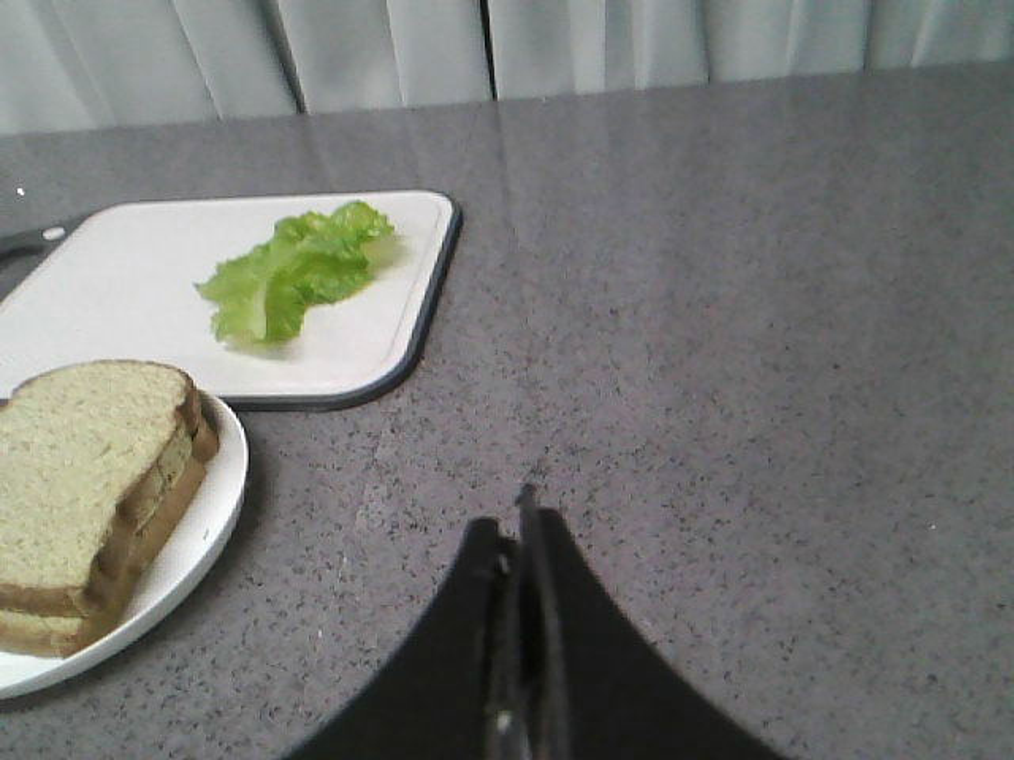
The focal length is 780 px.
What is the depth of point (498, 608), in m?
0.088
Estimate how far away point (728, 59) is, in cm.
71.0
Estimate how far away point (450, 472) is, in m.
0.384
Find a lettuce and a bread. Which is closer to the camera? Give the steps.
Lettuce: at (297, 274), depth ≈ 50.7 cm
Bread: at (80, 477), depth ≈ 35.4 cm
Comparison: 35.4 < 50.7
Closer to the camera: bread
